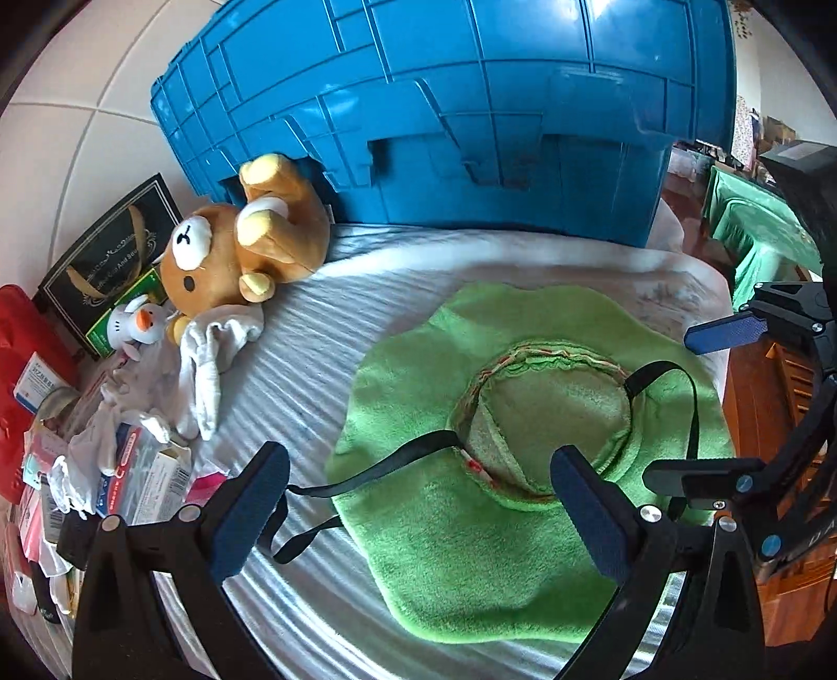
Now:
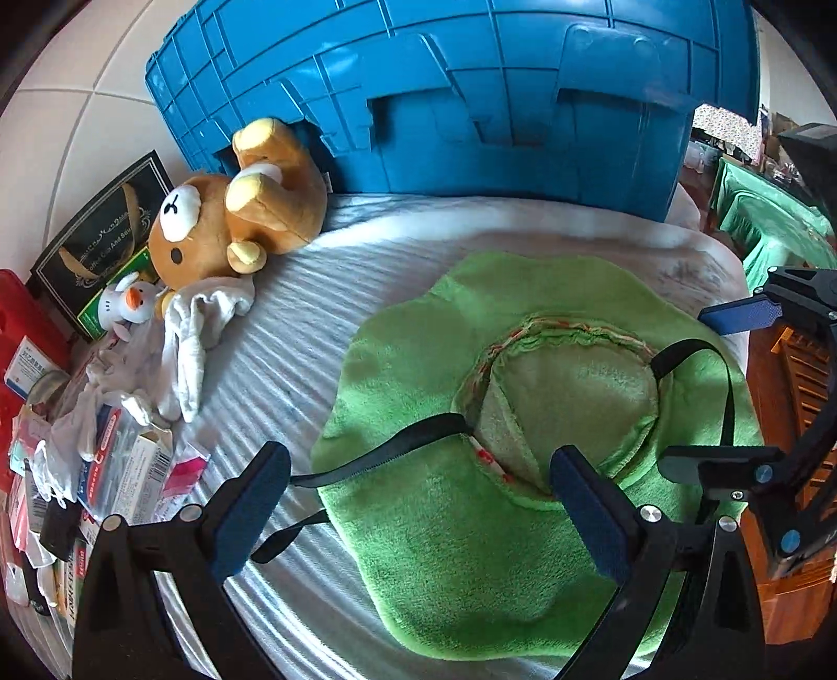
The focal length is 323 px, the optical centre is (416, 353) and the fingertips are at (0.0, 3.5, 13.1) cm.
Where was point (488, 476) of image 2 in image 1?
[477, 483]
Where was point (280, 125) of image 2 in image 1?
[285, 161]
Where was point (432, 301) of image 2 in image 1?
[430, 331]
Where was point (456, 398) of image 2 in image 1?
[450, 418]
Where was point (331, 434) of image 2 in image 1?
[343, 451]
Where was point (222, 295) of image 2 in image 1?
[236, 323]
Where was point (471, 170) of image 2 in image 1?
[464, 205]
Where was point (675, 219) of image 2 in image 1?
[658, 241]
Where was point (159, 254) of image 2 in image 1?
[171, 281]
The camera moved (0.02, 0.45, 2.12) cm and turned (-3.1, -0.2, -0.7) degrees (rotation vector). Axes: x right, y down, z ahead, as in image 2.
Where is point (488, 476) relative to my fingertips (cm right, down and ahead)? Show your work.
Same point in image 1: (477, 483)
Lens distortion: too large to triangulate
Depth ≈ 10.4 cm
Right of the camera ≈ 2.5 cm
Down from the camera ≈ 4.3 cm
Offset = (right, down, depth) - fingertips = (2.5, 4.3, 10.4) - (0.0, 3.5, 13.1) = (2.5, 0.8, -2.7) cm
Would closing now pinch that exact spot? maybe
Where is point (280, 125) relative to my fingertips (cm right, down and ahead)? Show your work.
Same point in image 1: (285, 161)
Lens distortion: too large to triangulate
Depth ≈ 18.0 cm
Right of the camera ≈ -10.2 cm
Down from the camera ≈ -17.1 cm
Offset = (right, down, depth) - fingertips = (-10.2, -17.1, 18.0) - (0.0, 3.5, 13.1) = (-10.2, -20.6, 4.9) cm
Would closing now pinch that exact spot? no
